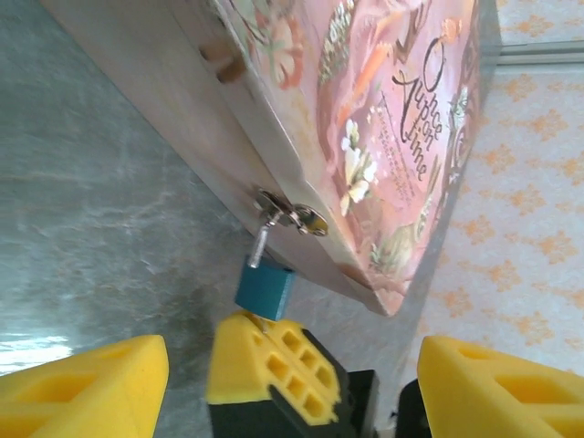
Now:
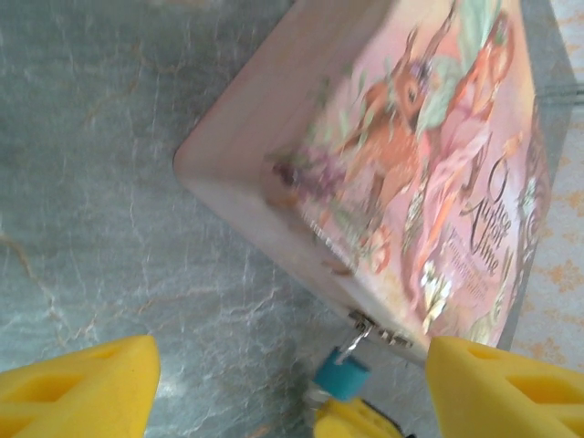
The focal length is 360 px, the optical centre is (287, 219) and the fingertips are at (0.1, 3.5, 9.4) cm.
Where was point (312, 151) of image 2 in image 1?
out of view
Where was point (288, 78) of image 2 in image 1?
out of view
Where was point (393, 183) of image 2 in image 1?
out of view
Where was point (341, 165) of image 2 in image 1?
out of view
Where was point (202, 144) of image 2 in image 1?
out of view
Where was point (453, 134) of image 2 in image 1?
out of view
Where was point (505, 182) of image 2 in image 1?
[440, 72]
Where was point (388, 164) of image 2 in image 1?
out of view
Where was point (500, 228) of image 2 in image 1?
[431, 127]
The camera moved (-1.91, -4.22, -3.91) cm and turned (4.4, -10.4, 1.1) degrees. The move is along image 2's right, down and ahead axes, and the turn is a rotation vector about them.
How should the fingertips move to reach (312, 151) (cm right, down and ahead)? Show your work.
Match in image 1: out of view, so can't triangulate
Depth ≈ 10.8 cm
Right of the camera = (x − centre x) × depth ÷ focal length = (312 − 287) × 10.8 ÷ 360 = 0.8 cm
Down from the camera = (y − centre y) × depth ÷ focal length = (151 − 219) × 10.8 ÷ 360 = -2.0 cm
Offset = (right, down, depth) − fingertips = (0.8, -2.0, 10.8) − (0.1, 3.5, 9.4) = (0.7, -5.5, 1.4) cm
Is that point where the fingertips would close? no
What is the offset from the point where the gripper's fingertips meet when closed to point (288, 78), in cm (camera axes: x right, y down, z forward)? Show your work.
Match in image 1: out of view, so can't triangulate
Depth ≈ 13.7 cm
Right of the camera = (x − centre x) × depth ÷ focal length = (288 − 287) × 13.7 ÷ 360 = 0.0 cm
Down from the camera = (y − centre y) × depth ÷ focal length = (78 − 219) × 13.7 ÷ 360 = -5.4 cm
Offset = (right, down, depth) − fingertips = (0.0, -5.4, 13.7) − (0.1, 3.5, 9.4) = (-0.1, -8.9, 4.3) cm
Is that point where the fingertips would close? no
